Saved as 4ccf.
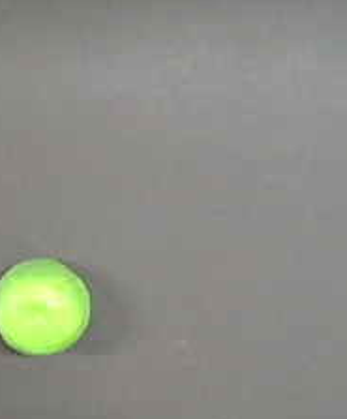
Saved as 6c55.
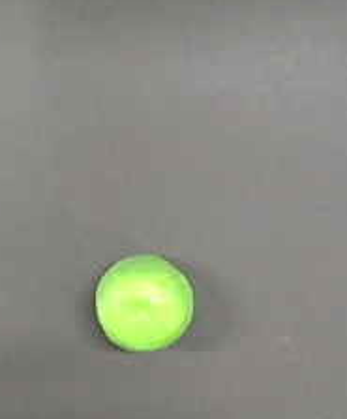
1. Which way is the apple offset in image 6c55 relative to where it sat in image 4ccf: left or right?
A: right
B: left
A
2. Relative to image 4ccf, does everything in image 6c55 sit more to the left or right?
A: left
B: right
B
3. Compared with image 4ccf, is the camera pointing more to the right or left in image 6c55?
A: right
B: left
B
